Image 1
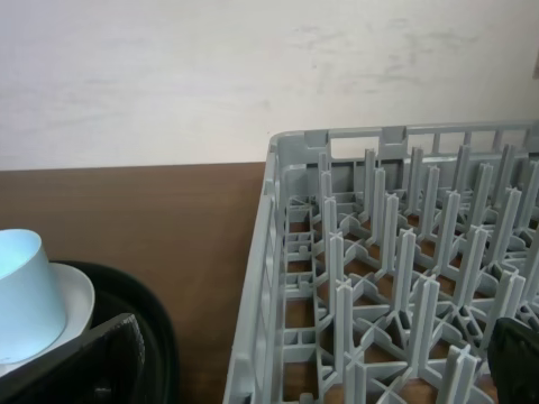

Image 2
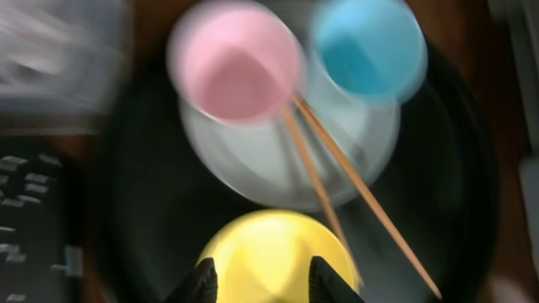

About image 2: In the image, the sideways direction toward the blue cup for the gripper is right.
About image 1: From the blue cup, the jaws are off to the right as seen in the photo.
